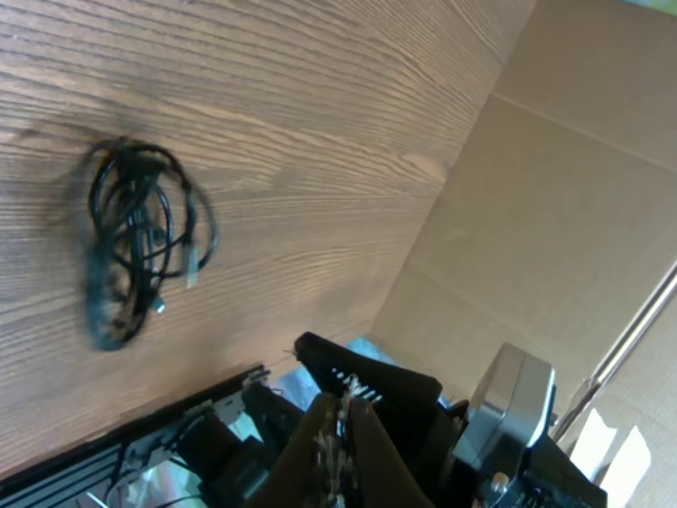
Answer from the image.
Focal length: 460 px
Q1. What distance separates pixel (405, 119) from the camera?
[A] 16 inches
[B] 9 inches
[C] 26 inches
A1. [C] 26 inches

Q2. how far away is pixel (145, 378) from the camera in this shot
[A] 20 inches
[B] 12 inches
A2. [A] 20 inches

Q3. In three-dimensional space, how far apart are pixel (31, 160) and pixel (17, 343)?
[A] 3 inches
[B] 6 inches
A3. [B] 6 inches

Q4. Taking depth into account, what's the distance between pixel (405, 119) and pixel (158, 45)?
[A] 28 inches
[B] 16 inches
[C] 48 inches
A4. [B] 16 inches

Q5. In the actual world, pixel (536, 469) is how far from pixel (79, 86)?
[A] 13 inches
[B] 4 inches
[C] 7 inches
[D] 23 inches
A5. [A] 13 inches

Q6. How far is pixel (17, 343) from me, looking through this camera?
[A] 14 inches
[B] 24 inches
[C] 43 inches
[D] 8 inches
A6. [A] 14 inches

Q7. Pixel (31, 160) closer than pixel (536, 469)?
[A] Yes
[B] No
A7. [B] No

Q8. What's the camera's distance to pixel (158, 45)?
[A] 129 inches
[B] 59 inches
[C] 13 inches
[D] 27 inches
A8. [C] 13 inches

